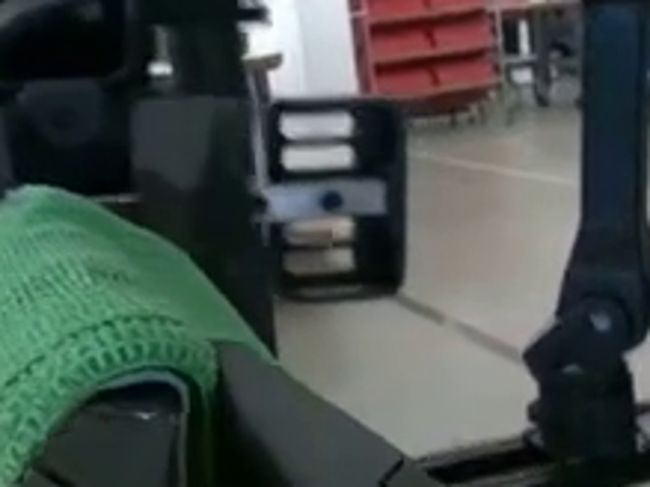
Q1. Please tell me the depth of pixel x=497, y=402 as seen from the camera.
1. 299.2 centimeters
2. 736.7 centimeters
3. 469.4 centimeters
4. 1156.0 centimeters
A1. 1

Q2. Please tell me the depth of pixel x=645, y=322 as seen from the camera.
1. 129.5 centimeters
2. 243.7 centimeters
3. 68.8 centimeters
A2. 3

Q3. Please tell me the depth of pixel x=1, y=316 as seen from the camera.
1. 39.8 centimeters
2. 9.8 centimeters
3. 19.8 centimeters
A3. 2

